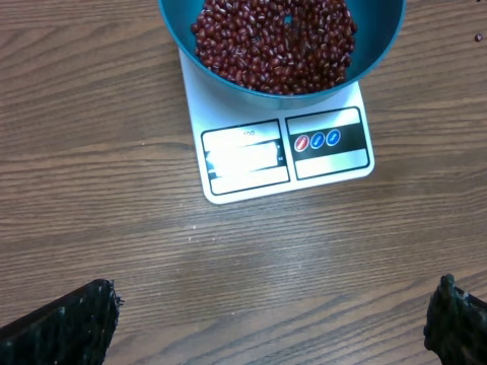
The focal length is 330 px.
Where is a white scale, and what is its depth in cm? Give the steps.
Pixel: (271, 152)
Opposite edges: (193, 128), (362, 100)
Span in the image = √((362 - 193)² + (128 - 100)²) = 171 px
Real span ≈ 15.1 cm
Depth = focal length × real span / span in the image = 330 × 15.1 / 171 = 29.1 cm
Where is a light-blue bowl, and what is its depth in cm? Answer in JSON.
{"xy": [376, 14], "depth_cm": 25.1}
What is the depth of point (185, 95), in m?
0.31
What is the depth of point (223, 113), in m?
0.28
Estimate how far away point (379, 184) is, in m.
0.31
